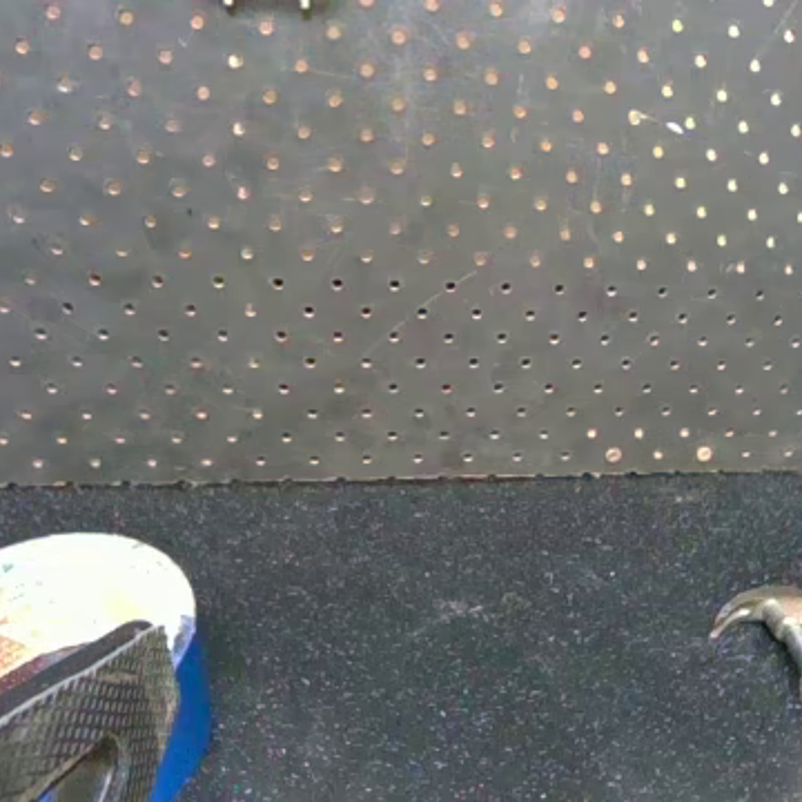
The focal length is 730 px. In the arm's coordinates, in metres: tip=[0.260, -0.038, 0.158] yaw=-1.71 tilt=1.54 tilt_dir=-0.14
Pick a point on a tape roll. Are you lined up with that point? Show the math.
Tape roll: at (41, 593)
Going straight down, the gripper lands: below the image
Gap right in the image ≈ -0.151 m
Gap up in the image ≈ 0.113 m
Image right, in the arm's axes = (cos(yaw), sin(yaw)) = (cos(-1.71), sin(-1.71)) = (-0.139, -0.990)
Image up, in the arm's axes = (-sin(yaw), cos(yaw)) = (0.990, -0.139)
Move = gap right × image right + gap up × image up = -0.151 × (-0.139, -0.990) + 0.113 × (0.990, -0.139) = (0.133, 0.134) m
Goal = tip + move = (0.260, -0.038) + (0.133, 0.134) = (0.393, 0.096) m
Length of the move = √(0.133² + 0.134²) = 0.189 m
Lined up (within 0.02 m)? 0.189 ≥ 0.02, so no
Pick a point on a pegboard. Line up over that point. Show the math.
Pegboard: at (368, 237)
Going straight down, the gripper lands: below the image
Gap right in the image ≈ -0.056 m
Gap up in the image ≈ 0.241 m
Image right, in the arm's axes = (cos(yaw), sin(yaw)) = (cos(-1.71), sin(-1.71)) = (-0.139, -0.990)
Image up, in the arm's axes = (-sin(yaw), cos(yaw)) = (0.990, -0.139)
Move = gap right × image right + gap up × image up = -0.056 × (-0.139, -0.990) + 0.241 × (0.990, -0.139) = (0.246, 0.022) m
Goal = tip + move = (0.260, -0.038) + (0.246, 0.022) = (0.506, -0.016) m
Length of the move = √(0.246² + 0.022²) = 0.247 m
Already lined up (within 0.02 m)? 0.247 ≥ 0.02, so no
